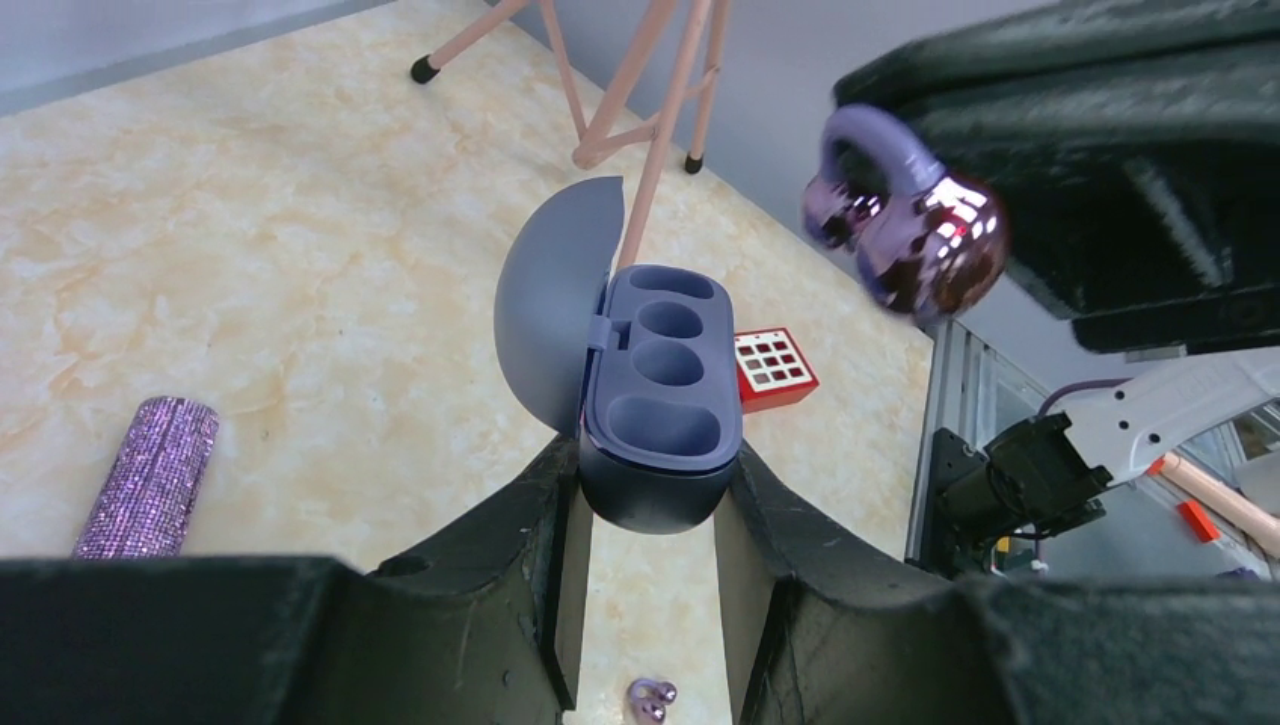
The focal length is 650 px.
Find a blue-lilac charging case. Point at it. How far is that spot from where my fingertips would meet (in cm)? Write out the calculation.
Where the fingertips would meet: pixel (650, 447), depth ≈ 14.9 cm
Blue-lilac charging case: pixel (615, 348), depth ≈ 11.7 cm
Ahead = object depth - fingertip depth = 11.7 - 14.9 = -3.2 cm
Right of the fingertips ≈ -0.6 cm
Down from the fingertips ≈ -2.2 cm
Straight-line distance = √(ahead² + right² + down²) = √((-3.2)² + (-0.6)² + (-2.2)²) = 3.9 cm
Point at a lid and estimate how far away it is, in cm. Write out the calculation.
Pixel: (553, 278)
Opposite edges: (498, 284), (599, 307)
Apparent size = √((599 - 498)² + (307 - 284)²) = 104 px
Actual size ≈ 1.7 cm
Distance from the camera = focal length × actual size / apparent size = 650 × 1.7 / 104 = 10.6 cm
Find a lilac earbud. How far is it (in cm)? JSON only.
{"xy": [921, 234], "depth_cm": 7.2}
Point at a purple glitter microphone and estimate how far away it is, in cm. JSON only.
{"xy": [139, 517], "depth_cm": 29.3}
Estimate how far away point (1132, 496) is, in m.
0.79
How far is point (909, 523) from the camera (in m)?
0.59
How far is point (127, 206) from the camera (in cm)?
41.3
